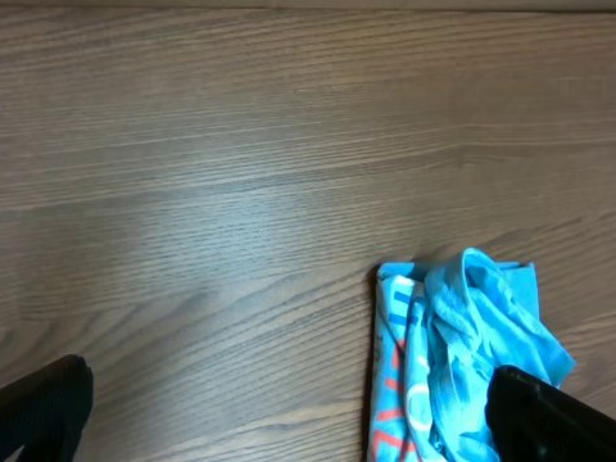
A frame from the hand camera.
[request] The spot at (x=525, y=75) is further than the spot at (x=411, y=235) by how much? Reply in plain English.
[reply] Around 7.4 cm deeper.
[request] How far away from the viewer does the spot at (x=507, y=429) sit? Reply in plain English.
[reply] Approximately 8.9 cm.
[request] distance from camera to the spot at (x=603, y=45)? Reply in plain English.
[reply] Its depth is about 55.7 cm.
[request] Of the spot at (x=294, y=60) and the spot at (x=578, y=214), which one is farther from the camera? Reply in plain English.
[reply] The spot at (x=578, y=214), I'd say.
